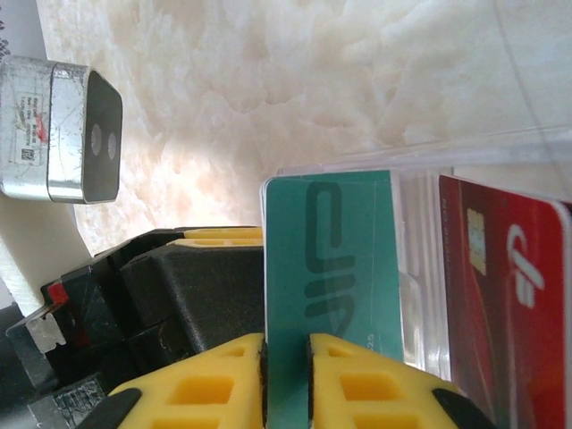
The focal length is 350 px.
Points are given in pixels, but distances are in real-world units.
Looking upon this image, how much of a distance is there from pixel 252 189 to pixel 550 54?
0.156 metres

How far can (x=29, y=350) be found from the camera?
8.8 centimetres

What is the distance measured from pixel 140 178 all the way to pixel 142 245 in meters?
0.222

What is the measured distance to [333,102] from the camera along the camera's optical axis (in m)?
0.163

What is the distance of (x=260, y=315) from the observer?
0.109 m

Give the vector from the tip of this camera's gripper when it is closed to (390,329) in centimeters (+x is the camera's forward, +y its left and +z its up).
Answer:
(1.9, -3.3, 0.0)

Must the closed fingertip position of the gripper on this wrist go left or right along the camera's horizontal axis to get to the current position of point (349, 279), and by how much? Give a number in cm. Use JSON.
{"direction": "right", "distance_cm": 1.7}

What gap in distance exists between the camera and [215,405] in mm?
58

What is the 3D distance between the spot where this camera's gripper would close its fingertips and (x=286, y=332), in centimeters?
0.9

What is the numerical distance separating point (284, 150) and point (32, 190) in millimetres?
120

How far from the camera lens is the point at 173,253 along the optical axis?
4.08 inches

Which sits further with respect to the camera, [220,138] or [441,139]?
[220,138]

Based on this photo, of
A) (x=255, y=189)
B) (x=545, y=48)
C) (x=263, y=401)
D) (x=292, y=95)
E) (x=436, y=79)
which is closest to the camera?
(x=263, y=401)

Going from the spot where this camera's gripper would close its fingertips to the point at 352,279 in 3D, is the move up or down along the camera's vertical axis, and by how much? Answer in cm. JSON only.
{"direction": "up", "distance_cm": 1.8}

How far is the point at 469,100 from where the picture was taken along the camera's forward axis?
0.398 ft

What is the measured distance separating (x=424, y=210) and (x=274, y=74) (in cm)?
10.6

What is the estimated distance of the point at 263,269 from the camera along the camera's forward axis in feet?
0.353

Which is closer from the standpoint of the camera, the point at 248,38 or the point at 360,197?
the point at 360,197

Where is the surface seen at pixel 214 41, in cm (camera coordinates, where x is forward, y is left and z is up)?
(21.8, 4.5, 11.0)

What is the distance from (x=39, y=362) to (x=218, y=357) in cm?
5.1

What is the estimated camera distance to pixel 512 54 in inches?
4.33

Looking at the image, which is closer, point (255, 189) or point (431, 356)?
point (431, 356)

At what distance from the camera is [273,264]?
0.085 metres

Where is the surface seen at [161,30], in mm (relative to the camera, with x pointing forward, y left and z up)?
(261, 94, 141)

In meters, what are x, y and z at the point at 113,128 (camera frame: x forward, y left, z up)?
(0.125, 0.062, 0.032)

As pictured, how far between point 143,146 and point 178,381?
29.7 cm

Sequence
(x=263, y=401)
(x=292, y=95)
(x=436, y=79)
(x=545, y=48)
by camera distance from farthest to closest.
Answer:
(x=292, y=95), (x=436, y=79), (x=545, y=48), (x=263, y=401)
